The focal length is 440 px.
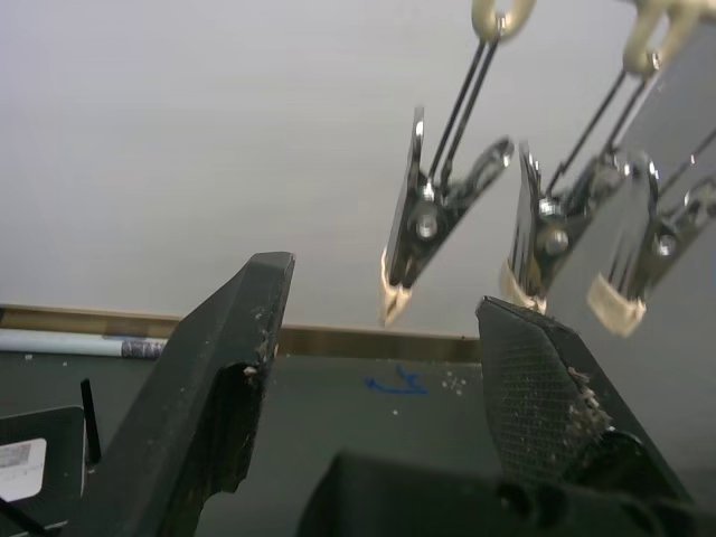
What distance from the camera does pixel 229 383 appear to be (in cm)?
6.4

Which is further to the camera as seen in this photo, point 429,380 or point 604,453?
point 429,380

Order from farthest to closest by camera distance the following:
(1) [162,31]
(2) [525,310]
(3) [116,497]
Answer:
(1) [162,31], (2) [525,310], (3) [116,497]

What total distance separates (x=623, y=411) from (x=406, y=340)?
0.821 m

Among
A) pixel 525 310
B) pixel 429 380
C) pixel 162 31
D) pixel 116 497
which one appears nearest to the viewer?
pixel 116 497

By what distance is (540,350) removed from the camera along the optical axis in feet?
0.262

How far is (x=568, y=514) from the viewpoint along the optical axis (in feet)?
0.174

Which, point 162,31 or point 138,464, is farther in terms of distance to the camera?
point 162,31

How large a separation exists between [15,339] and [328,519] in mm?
870

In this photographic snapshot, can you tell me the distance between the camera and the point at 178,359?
0.215 feet

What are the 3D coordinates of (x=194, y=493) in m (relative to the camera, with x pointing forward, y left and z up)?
(0.063, 0.024, -0.032)

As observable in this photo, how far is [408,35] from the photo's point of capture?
529 millimetres

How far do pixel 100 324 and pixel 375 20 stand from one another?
64.9cm

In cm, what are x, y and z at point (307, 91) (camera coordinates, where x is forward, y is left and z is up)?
(57.1, 6.8, 23.2)

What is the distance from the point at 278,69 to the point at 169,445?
56.7 cm

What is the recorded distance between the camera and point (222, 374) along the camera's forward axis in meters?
0.063

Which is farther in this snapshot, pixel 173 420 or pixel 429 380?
pixel 429 380

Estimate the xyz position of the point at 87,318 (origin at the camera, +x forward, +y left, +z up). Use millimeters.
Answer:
(756, 471, -83)

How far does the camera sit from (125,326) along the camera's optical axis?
756 millimetres

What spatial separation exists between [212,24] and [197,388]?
0.563 m

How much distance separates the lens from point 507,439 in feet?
0.276

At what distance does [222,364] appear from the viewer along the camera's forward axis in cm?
6.3
